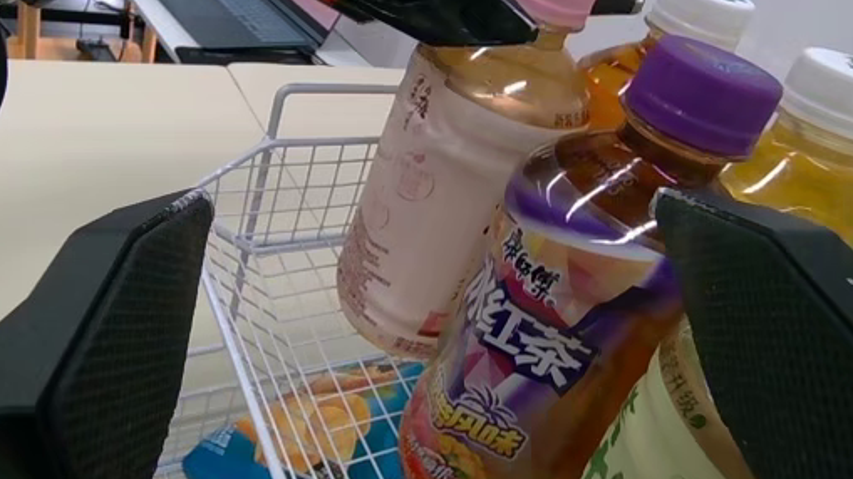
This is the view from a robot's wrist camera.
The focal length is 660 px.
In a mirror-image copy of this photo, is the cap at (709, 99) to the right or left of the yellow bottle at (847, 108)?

right

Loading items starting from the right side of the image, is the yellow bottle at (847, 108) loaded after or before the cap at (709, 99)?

before

